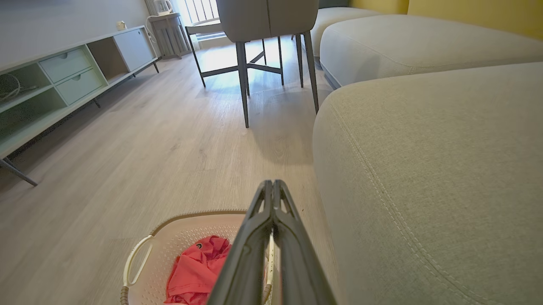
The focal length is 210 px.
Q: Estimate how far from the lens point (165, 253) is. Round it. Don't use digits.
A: fifty centimetres
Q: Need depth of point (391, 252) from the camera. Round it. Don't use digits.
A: twenty-three centimetres
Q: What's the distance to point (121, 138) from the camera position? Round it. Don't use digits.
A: one hundred thirty centimetres
